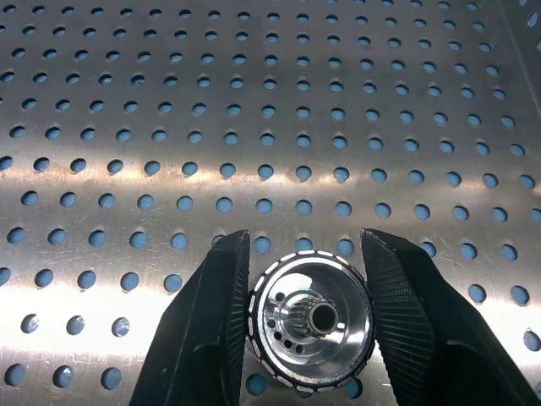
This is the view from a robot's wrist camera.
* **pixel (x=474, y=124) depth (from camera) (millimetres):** 180
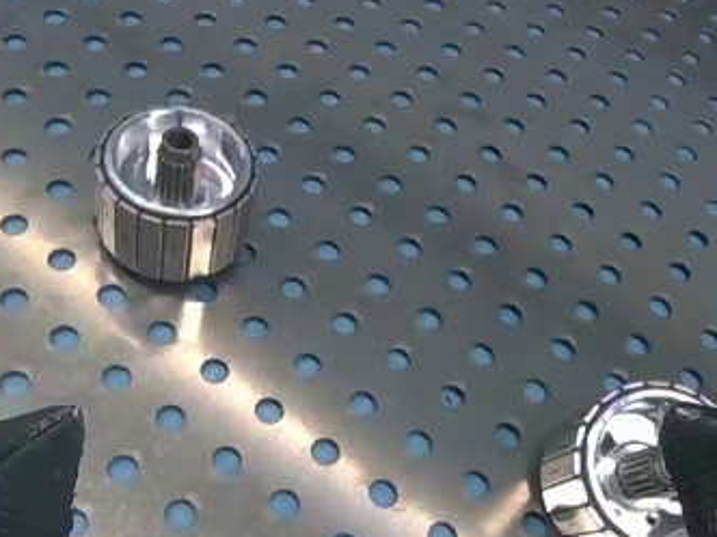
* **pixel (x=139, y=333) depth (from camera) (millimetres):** 199
